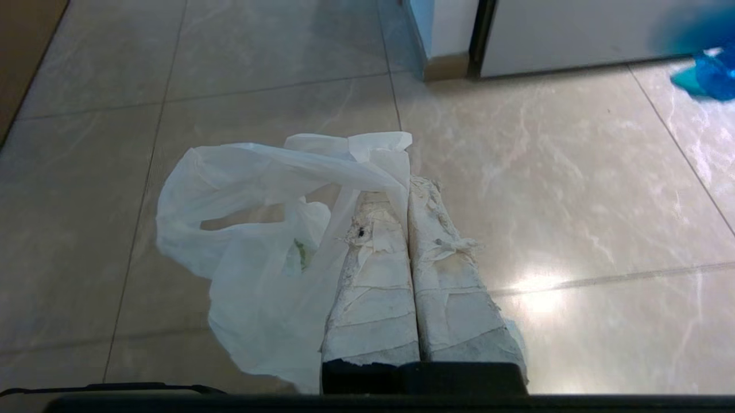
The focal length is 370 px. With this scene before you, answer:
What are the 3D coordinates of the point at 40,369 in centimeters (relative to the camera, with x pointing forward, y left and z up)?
(67.8, 60.3, -29.5)

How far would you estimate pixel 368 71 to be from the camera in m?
1.00

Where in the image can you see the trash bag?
[258,253]

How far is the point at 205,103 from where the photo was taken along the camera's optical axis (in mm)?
977

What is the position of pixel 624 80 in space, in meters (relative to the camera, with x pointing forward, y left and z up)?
(0.930, -0.652, 0.330)

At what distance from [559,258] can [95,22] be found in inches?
59.36

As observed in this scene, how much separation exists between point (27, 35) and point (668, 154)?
1720mm

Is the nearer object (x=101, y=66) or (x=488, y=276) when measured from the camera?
(x=488, y=276)

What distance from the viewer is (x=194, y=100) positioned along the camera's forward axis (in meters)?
0.99

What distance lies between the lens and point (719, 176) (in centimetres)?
78.8

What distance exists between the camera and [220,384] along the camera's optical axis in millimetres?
643

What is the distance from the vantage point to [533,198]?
786 millimetres

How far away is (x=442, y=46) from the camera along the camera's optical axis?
0.89 meters

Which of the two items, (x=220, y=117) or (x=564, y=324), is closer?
(x=564, y=324)

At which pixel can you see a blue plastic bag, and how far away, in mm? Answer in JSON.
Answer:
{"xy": [709, 75], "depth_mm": 873}

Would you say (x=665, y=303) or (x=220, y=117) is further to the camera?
(x=220, y=117)

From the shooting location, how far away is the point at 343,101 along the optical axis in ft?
3.12

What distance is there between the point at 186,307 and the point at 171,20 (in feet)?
3.11

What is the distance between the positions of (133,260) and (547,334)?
2.717 feet
